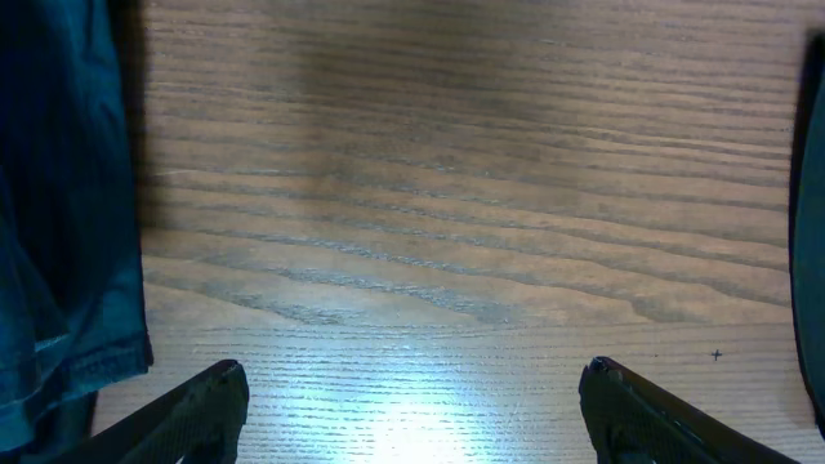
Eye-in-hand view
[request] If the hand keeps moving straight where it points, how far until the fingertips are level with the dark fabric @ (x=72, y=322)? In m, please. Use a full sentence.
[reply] The axial distance from the jaws to the dark fabric @ (x=72, y=322) is 0.059 m.
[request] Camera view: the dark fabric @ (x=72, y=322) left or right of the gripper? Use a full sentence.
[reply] Relative to my fingers, the dark fabric @ (x=72, y=322) is on my left.
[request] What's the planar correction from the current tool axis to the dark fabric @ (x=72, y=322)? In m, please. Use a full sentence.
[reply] The alignment correction needed for the dark fabric @ (x=72, y=322) in gripper coordinates is 0.134 m to the left and 0.031 m down.
